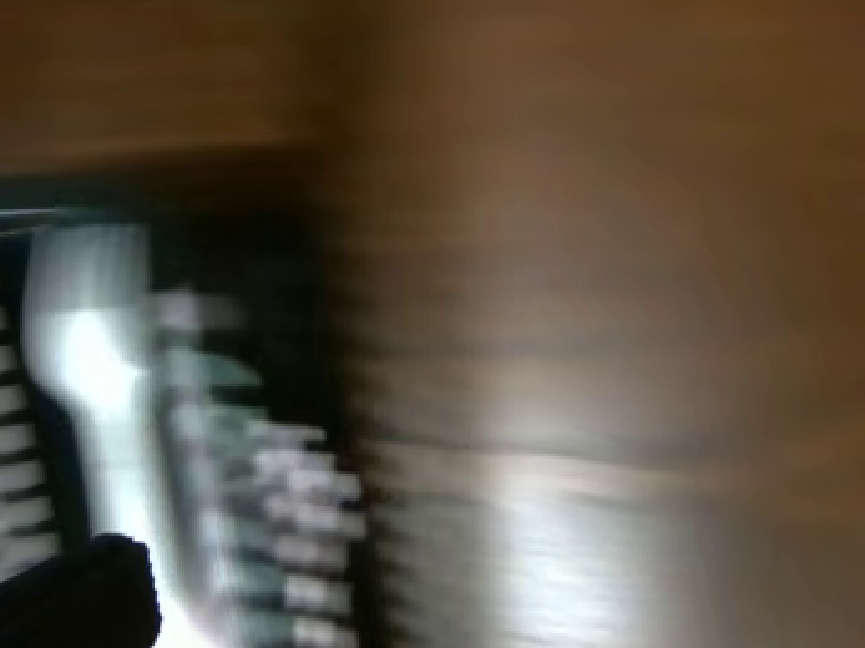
Input: How far forward must the end effector still travel before its fingertips draw level with the white fork in meters? Number only.
Output: 0.152
Input: How far must I translate sideways so my jaws align with the white fork in meters? Number only. Positive means left.
Output: +0.133
